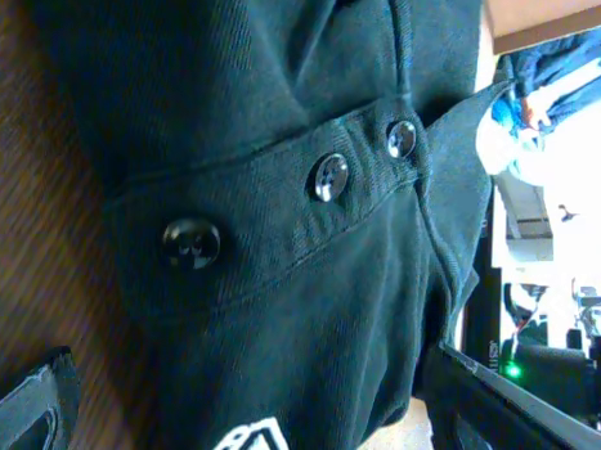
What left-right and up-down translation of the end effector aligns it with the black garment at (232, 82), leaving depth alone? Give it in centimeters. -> left: 0, up: 6
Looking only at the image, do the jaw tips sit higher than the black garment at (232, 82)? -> no
